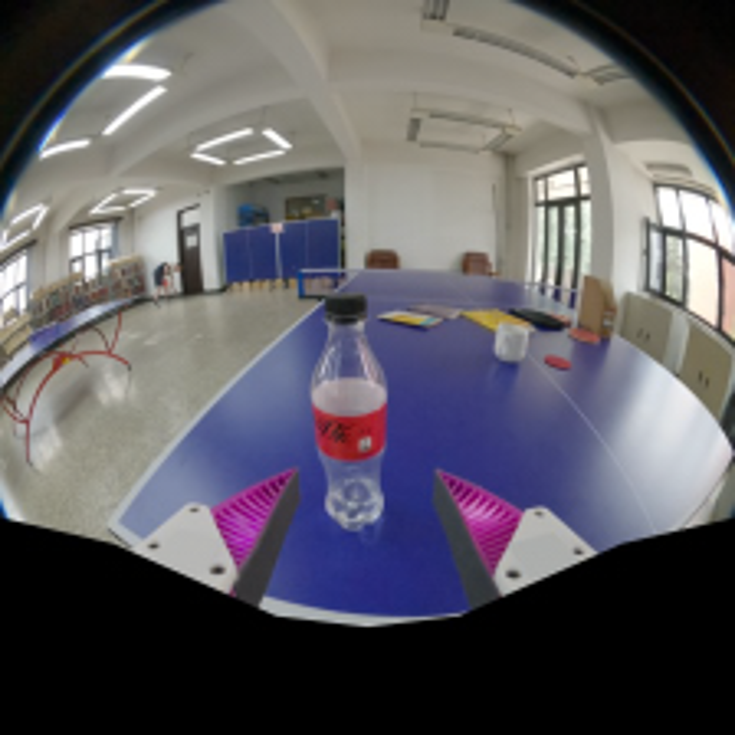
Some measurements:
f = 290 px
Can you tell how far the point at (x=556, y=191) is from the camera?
12.9 feet.
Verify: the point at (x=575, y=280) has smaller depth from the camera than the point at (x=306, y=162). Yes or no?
yes
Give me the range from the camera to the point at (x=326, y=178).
Looks like 24.4 feet.
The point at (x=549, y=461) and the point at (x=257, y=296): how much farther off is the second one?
Roughly 18.6 feet.
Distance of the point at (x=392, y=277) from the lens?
Close to 7.2 feet.
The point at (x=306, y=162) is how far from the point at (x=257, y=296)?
roughly 11.4 feet
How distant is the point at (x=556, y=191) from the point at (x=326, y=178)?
They're about 21.6 feet apart.
